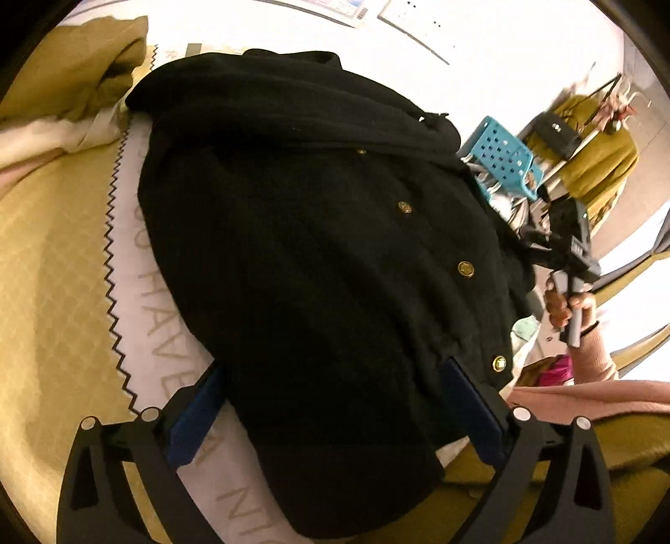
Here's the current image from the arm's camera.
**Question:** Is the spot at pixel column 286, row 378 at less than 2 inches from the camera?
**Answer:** No.

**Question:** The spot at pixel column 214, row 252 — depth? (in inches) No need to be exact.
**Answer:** ~5 inches.

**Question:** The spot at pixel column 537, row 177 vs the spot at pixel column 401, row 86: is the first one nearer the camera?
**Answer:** No.

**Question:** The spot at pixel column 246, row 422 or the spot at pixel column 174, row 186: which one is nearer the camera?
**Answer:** The spot at pixel column 246, row 422.

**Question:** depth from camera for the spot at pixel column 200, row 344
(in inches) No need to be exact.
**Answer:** ~5 inches.

